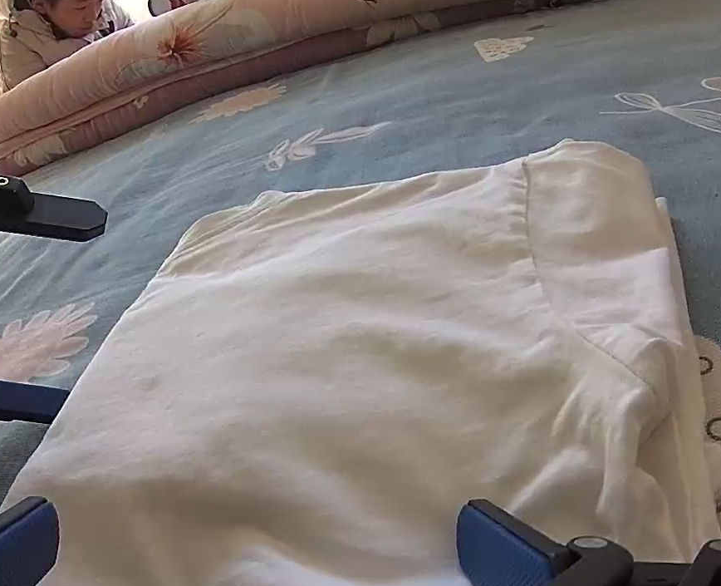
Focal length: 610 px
sensor-to-spot at (45, 190) distance	32.9 inches
camera-to-spot at (26, 164) distance	43.6 inches
the spot at (461, 202) distance from lens	10.7 inches
